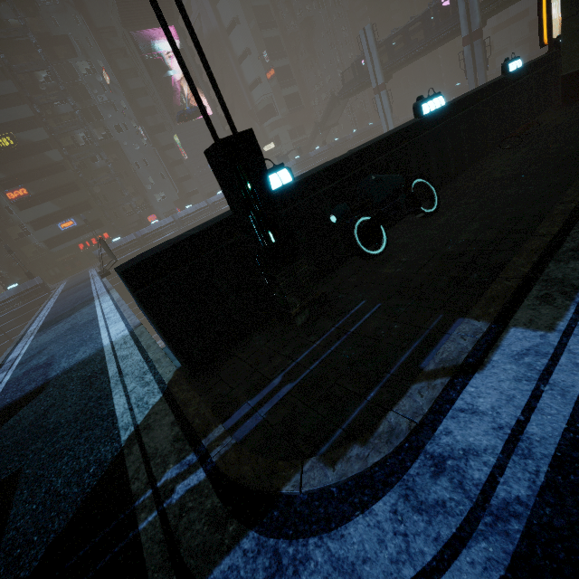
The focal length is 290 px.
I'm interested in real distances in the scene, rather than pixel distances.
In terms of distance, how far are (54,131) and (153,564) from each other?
5798 centimetres

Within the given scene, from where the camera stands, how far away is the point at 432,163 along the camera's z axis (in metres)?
7.96

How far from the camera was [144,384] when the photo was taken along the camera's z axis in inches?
206

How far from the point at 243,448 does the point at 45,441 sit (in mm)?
4050

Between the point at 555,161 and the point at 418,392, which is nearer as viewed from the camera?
the point at 418,392

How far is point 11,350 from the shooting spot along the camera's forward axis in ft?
41.7

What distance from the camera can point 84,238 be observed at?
45.1 metres

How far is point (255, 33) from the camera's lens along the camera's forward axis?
2601 inches

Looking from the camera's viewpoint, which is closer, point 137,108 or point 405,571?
point 405,571

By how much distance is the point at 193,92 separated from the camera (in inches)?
147

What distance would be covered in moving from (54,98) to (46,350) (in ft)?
174

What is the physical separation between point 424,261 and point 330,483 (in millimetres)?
3965

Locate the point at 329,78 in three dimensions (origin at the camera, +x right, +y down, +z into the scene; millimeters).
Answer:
(10751, -56414, 77312)

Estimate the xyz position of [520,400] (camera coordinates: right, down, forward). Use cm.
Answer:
(192, 92, 241)

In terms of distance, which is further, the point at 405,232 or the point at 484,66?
the point at 484,66

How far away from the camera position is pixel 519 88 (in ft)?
34.8

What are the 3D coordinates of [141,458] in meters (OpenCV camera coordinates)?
(-1.83, 2.09, 3.58)

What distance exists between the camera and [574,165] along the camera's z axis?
6.18 metres

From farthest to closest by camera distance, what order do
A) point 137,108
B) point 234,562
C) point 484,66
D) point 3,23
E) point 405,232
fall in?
point 137,108 > point 3,23 > point 484,66 > point 405,232 > point 234,562

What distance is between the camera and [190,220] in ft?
148

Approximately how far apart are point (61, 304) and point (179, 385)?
793 inches

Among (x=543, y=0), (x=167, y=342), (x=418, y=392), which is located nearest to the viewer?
(x=418, y=392)

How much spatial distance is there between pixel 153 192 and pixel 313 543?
59.6 meters
